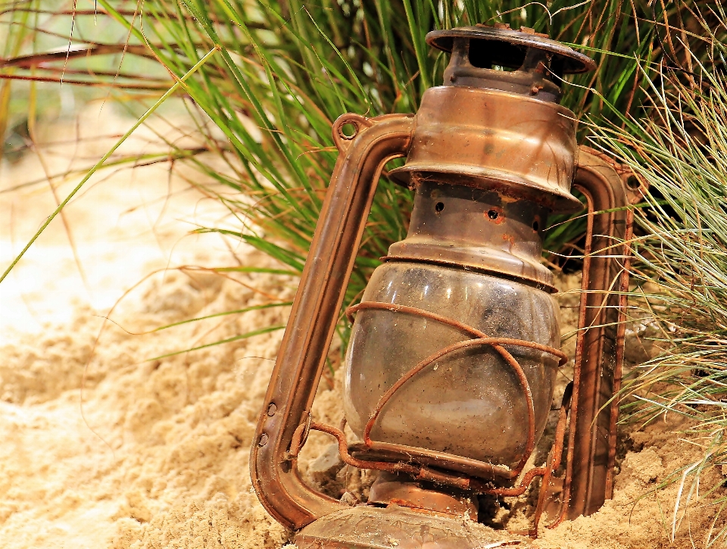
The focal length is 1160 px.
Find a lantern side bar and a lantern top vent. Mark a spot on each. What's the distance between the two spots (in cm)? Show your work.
Lantern side bar: pixel (319, 314), depth ≈ 47.5 cm
Lantern top vent: pixel (508, 60), depth ≈ 48.2 cm
Offset in the image plane ≈ 13.1 cm
Depth offset = 48.2 - 47.5 = 0.7 cm
Total distance = √(offset in the image plane² + depth offset²) = √(13.1² + 0.7²) = 13.1 cm
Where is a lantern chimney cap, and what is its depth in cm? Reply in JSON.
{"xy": [513, 46], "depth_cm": 47.5}
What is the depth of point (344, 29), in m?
0.590
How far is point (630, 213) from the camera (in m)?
0.473
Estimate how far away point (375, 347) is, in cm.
45.3
